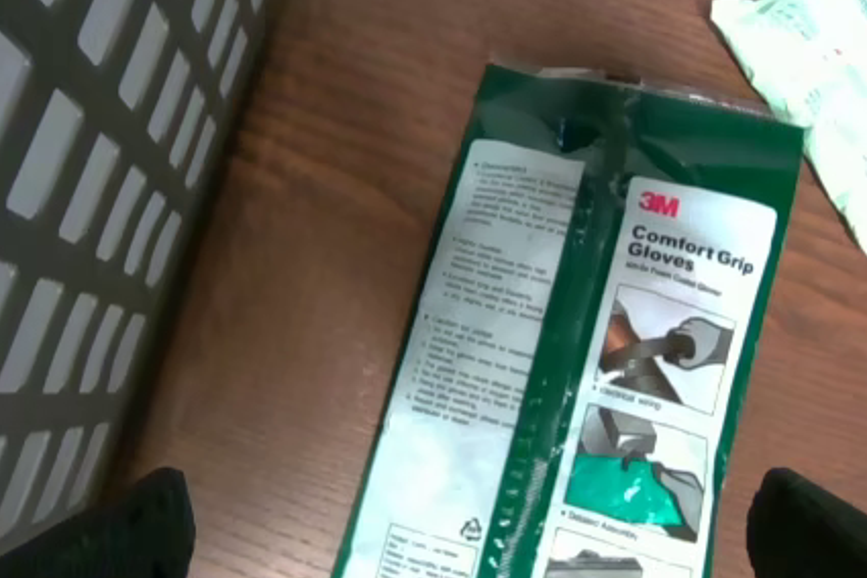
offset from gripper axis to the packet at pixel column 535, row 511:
right by 2.6 cm, down by 11.6 cm
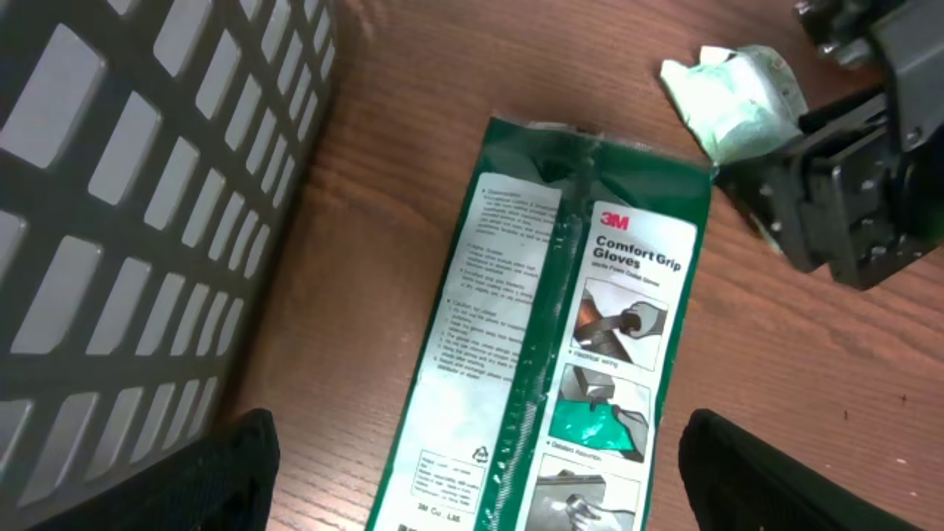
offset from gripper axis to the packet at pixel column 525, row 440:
right by 2.6 cm, down by 11.6 cm
